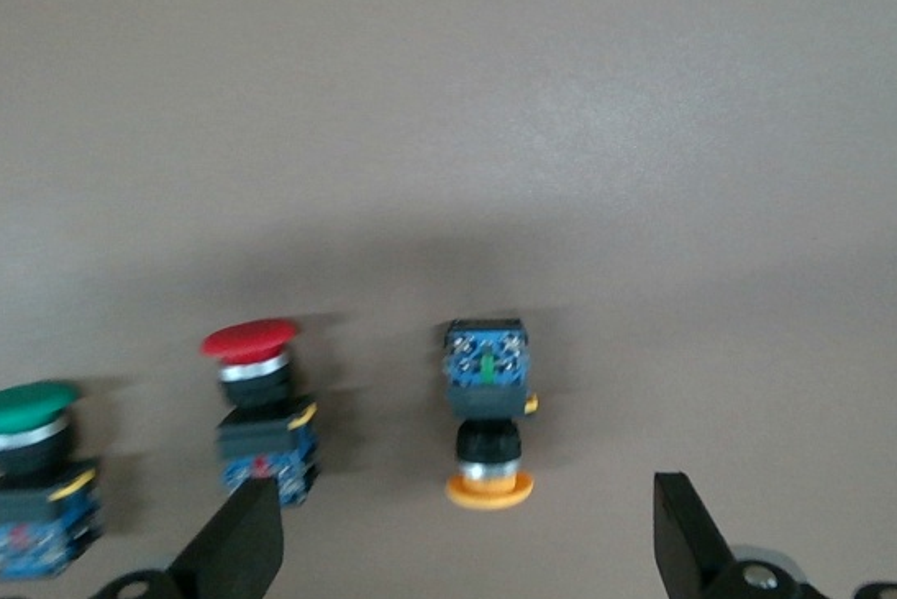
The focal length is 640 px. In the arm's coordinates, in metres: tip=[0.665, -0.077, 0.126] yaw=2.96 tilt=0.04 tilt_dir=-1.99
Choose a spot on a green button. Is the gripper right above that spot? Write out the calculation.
Green button: pixel (25, 407)
Where the gripper would land: (478, 374)
Offset right in the picture: about -0.193 m
Offset up in the picture: about -0.010 m
Picture right, in the arm's axes = (cos(yaw), sin(yaw)) = (cos(2.96), sin(2.96)) = (-0.984, 0.181)
Picture up, in the arm's axes = (-sin(yaw), cos(yaw)) = (-0.181, -0.984)
Move = offset right * picture right + offset up * picture up = -0.193 * (-0.984, 0.181) + (-0.010) * (-0.181, -0.984) = (0.192, -0.025) m
New position = tip + move = (0.665, -0.077) + (0.192, -0.025) = (0.857, -0.102) m
Length of the move = sqrt(0.192^2 + (-0.025)^2) = 0.194 m
Lined up (within 0.02 m)? 0.194 >= 0.02, so no
